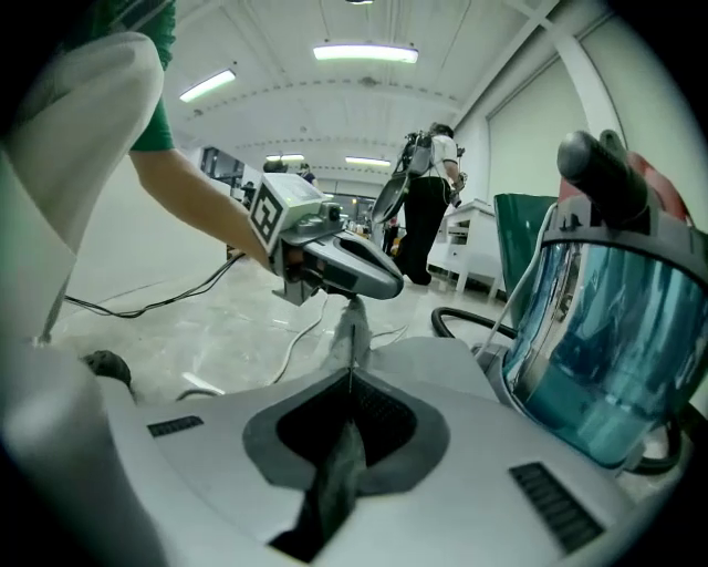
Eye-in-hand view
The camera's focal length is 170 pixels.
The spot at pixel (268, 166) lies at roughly 1.58 metres from the camera.
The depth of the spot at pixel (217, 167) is 5.08 metres.
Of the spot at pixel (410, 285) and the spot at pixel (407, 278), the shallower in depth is the spot at pixel (410, 285).
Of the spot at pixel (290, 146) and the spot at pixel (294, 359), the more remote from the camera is the spot at pixel (290, 146).
